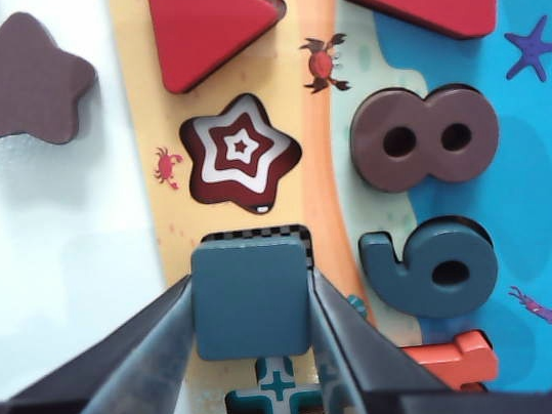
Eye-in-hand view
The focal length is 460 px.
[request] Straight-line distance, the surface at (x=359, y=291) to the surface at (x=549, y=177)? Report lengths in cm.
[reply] 6.7 cm
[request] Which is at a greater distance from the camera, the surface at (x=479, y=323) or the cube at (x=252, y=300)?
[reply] the surface at (x=479, y=323)
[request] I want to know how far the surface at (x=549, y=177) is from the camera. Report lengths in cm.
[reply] 14.0 cm
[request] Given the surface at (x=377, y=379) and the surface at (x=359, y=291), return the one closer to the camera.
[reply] the surface at (x=377, y=379)
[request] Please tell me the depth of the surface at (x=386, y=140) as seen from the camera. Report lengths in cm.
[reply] 13.5 cm
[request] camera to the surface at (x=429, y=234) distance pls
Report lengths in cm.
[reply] 13.9 cm
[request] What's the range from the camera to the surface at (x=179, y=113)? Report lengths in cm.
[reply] 13.7 cm
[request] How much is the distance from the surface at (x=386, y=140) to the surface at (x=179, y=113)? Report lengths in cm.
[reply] 6.1 cm
